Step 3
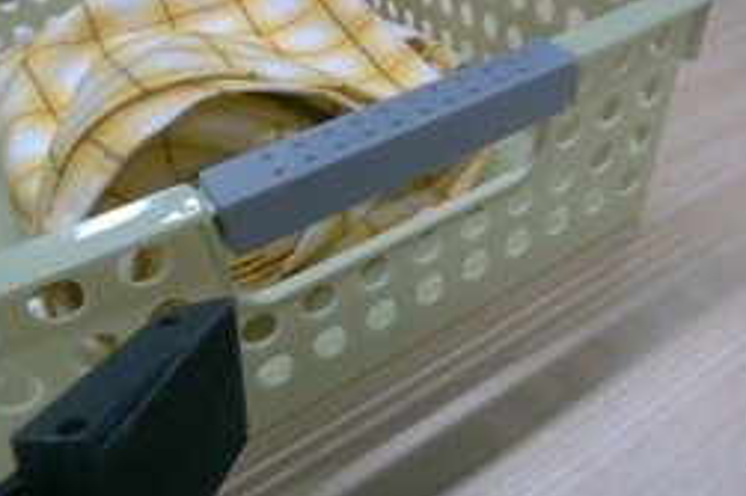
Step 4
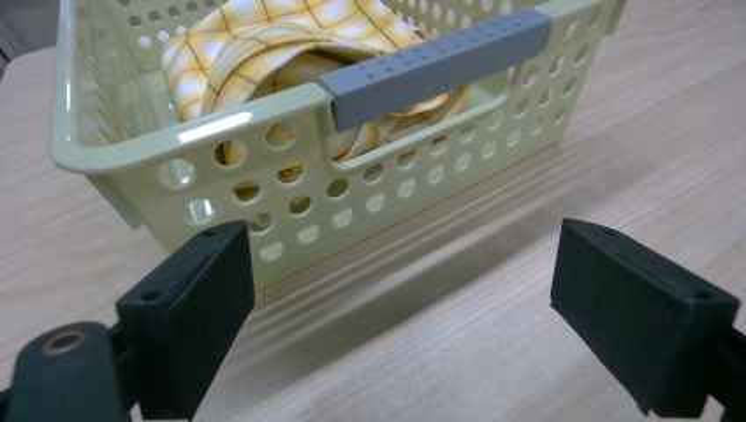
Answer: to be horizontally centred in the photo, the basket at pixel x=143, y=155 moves right.
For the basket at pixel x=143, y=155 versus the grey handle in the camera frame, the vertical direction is down.
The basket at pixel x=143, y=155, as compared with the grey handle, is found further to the left in the image.
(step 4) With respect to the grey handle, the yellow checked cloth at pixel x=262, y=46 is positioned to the left in the frame.
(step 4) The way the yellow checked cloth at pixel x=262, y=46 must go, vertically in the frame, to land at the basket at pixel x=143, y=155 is down.
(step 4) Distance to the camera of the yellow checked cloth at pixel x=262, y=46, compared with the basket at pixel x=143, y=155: farther.
